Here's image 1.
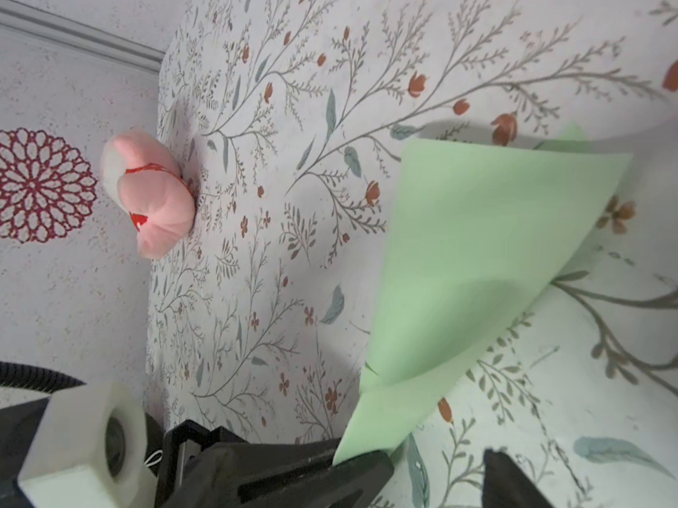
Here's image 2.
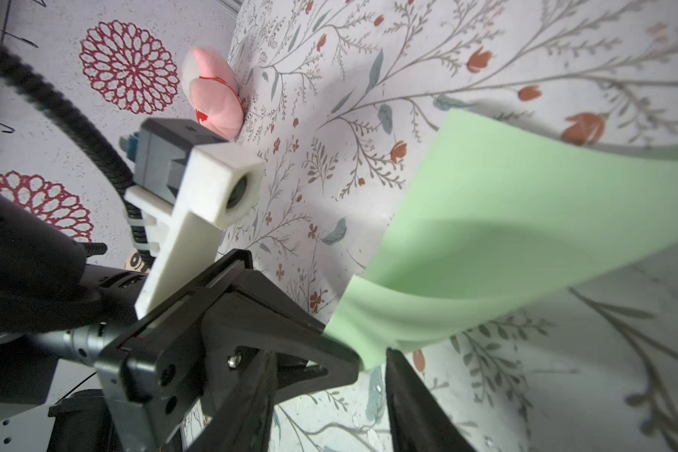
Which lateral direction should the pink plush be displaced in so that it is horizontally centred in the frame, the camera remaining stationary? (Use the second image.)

Right.

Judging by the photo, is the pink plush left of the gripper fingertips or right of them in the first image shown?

Left.

